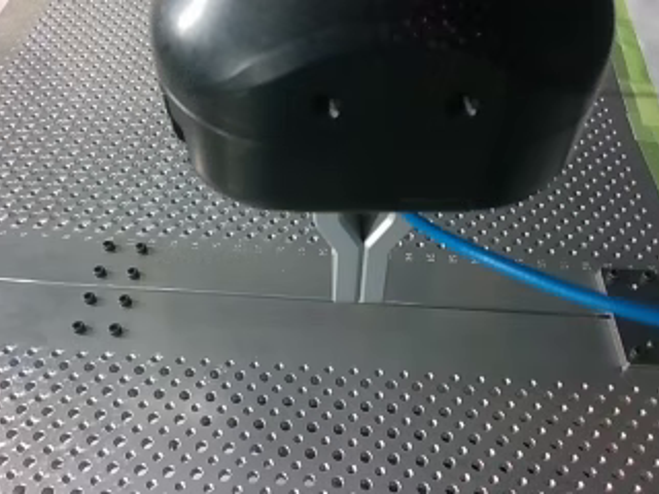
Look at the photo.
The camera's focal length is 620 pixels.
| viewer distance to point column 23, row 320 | 51.6cm. |
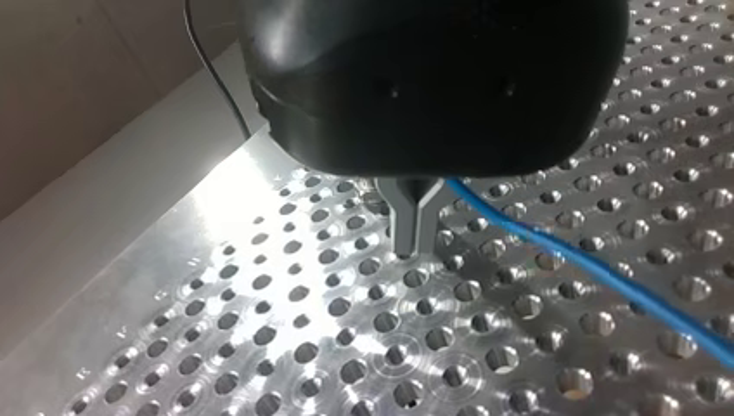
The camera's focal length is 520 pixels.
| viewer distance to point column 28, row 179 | 213.3cm. |
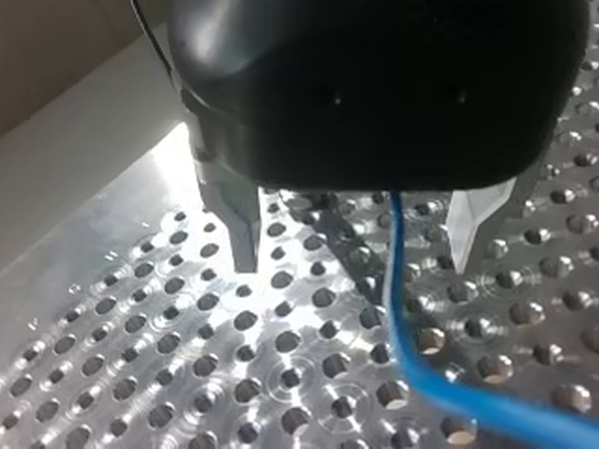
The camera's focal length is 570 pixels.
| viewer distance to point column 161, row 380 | 18.5cm. |
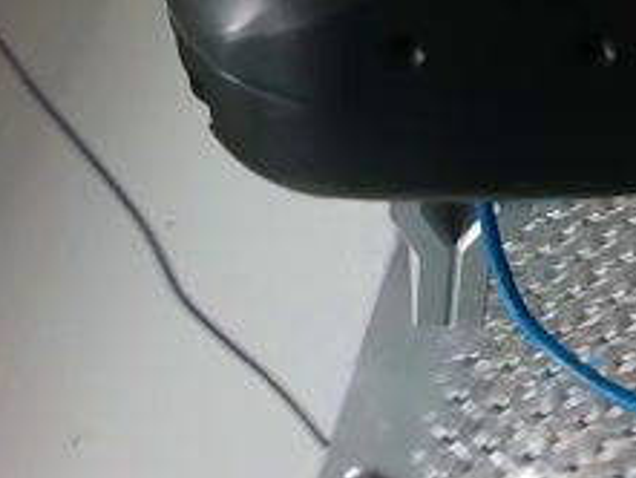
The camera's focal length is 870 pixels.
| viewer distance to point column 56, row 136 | 190.6cm. |
